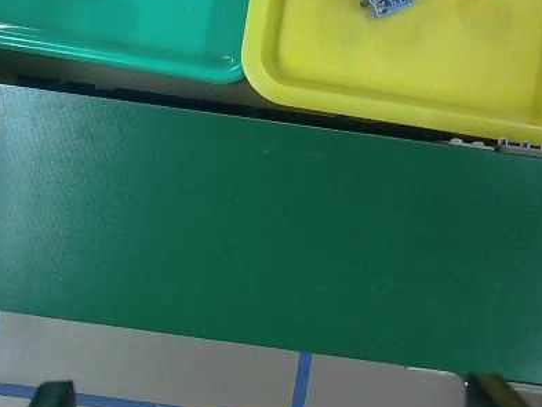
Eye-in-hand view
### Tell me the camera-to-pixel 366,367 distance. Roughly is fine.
Around 51 cm.

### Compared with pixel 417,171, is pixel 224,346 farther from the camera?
Yes.

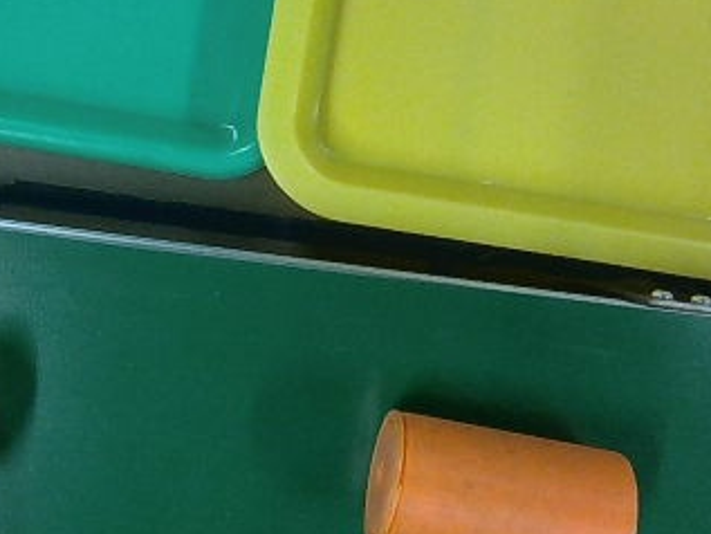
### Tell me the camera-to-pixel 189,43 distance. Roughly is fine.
Around 41 cm.

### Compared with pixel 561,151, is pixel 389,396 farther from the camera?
No.

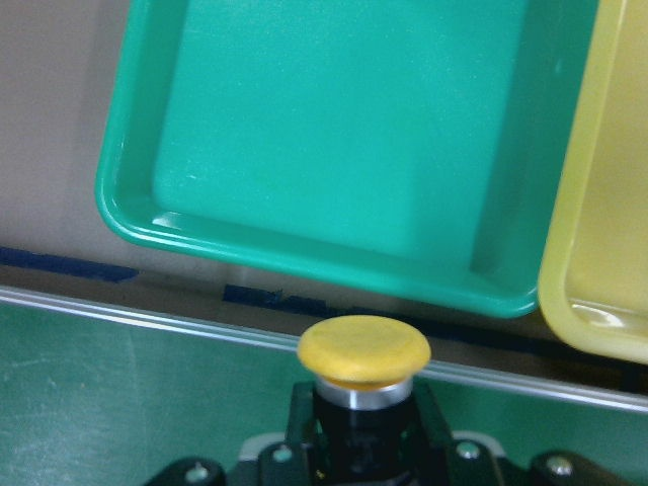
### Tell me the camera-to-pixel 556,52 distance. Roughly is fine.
Around 27 cm.

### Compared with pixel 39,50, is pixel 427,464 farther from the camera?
No.

